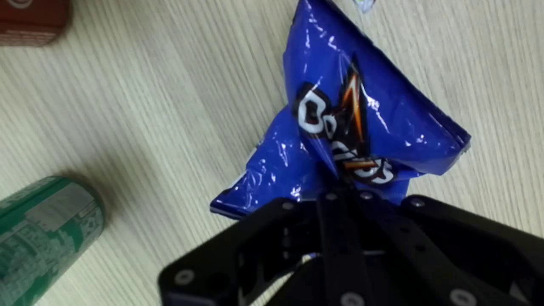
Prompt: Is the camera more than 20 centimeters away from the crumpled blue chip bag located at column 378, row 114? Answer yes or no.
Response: No

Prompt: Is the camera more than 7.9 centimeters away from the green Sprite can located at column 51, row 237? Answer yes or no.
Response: Yes

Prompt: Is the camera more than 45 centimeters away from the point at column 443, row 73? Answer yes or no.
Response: No

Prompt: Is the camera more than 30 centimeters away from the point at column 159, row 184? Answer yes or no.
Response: No

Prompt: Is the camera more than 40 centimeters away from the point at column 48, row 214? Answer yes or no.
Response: No

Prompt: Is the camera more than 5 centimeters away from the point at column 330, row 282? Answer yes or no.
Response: Yes

